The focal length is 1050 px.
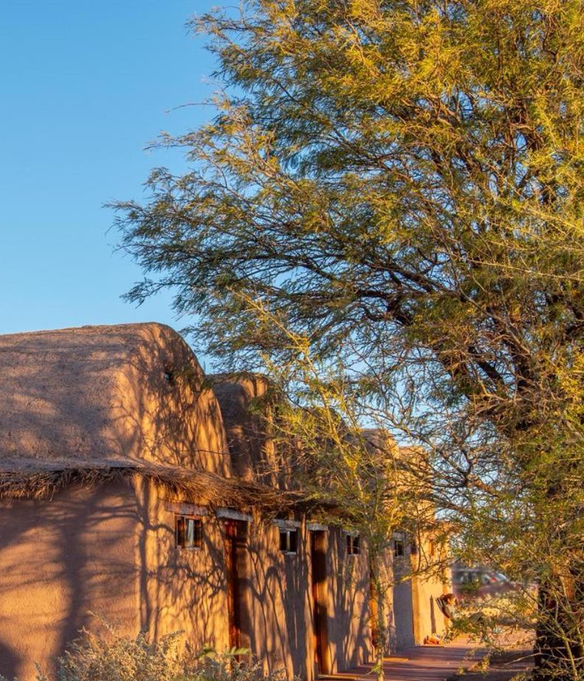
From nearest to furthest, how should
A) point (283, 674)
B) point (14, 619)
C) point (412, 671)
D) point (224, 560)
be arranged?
1. point (283, 674)
2. point (14, 619)
3. point (224, 560)
4. point (412, 671)

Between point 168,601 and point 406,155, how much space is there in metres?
5.35

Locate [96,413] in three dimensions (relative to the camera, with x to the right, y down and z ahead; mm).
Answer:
(-2047, 761, 10955)

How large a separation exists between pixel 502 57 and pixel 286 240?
2.96 metres

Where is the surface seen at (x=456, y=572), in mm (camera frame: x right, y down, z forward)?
(1478, 2089, 9395)

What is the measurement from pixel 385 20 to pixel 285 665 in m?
8.39

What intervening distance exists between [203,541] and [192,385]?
186cm

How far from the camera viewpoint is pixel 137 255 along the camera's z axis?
41.7ft

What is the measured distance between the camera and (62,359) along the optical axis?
38.3ft

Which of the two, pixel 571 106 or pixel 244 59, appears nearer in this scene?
pixel 571 106

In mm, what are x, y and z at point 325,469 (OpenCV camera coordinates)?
(301, 1165, 9454)

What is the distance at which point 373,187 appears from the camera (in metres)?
10.7

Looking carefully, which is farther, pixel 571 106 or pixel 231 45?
pixel 231 45

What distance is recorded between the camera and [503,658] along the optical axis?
17.5m

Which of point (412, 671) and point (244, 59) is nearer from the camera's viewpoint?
point (244, 59)

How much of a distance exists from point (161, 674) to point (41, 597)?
3701 mm

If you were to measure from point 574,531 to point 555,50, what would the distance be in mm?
5721

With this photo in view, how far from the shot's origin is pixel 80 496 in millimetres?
10620

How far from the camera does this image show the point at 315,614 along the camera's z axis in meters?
16.3

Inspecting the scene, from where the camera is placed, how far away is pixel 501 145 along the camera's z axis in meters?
10.9

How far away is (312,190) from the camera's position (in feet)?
35.6

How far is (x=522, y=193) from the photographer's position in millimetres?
10545

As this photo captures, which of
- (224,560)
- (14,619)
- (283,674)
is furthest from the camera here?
(224,560)
